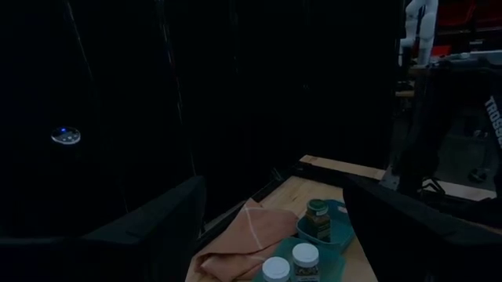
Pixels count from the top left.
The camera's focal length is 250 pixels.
In which direction and by how much should the end effector translate sideways to align with the lid @ (276, 266)? Round it.

Right by 3 cm

How far are the gripper fingertips from the white-lidded spice jar @ (306, 251)? Round it.

38 cm

Is the gripper going to be short of the lid @ (276, 266) even after moving 52 cm in the direction it points?

No

